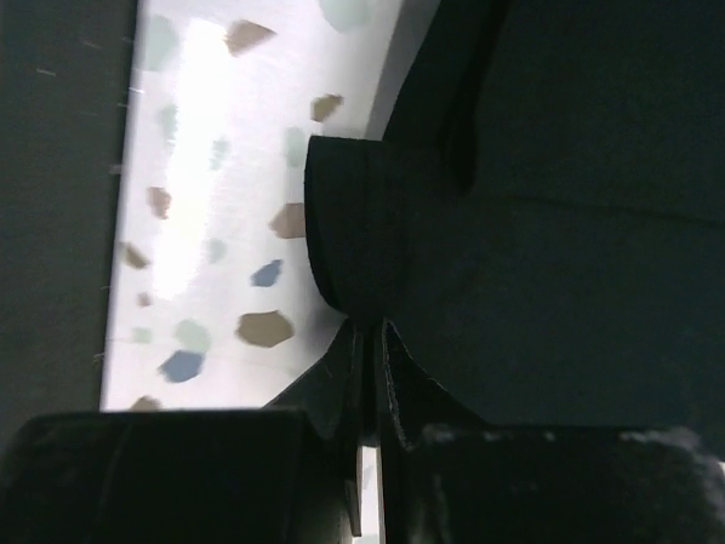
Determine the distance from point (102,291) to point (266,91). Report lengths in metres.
0.081 metres
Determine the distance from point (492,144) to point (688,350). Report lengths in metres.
0.120 metres
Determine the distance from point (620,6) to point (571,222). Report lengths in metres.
0.066 metres
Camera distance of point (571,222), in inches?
6.4 inches
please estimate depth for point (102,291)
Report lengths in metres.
0.151 metres
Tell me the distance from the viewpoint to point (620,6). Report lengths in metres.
0.137 metres
